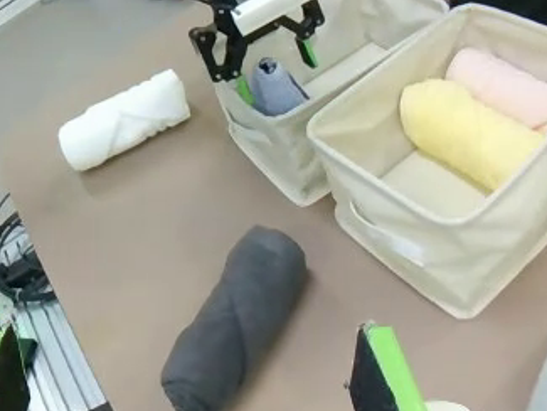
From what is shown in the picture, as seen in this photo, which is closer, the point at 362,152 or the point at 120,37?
the point at 362,152

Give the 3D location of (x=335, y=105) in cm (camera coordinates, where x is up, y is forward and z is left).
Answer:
(10.5, 64.3, -6.7)

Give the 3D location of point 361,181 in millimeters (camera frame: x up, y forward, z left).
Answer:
(22, 576, -83)

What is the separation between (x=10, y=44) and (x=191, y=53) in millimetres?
3101

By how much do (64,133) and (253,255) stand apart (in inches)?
17.45

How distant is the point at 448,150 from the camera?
68.0 centimetres

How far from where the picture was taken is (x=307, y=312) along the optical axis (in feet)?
2.13

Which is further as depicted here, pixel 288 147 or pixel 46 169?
pixel 46 169

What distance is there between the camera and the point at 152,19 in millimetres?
3225

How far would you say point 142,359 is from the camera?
671 mm

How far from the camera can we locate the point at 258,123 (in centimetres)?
70.4

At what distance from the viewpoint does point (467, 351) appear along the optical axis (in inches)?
22.24

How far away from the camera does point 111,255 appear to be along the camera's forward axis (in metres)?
0.80

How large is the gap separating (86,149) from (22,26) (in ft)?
11.19

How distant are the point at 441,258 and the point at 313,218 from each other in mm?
225

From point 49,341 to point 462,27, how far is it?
2.507 feet

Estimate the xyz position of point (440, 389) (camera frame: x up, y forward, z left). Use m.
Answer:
(-0.172, 0.548, -0.160)

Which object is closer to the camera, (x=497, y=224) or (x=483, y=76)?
(x=497, y=224)

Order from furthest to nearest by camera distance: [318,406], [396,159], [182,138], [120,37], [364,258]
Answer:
[120,37] → [182,138] → [396,159] → [364,258] → [318,406]

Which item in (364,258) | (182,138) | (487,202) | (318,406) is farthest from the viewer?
(182,138)

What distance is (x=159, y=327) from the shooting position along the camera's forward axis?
69.5 centimetres

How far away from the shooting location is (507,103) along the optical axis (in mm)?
658

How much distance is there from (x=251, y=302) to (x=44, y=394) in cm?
45.5
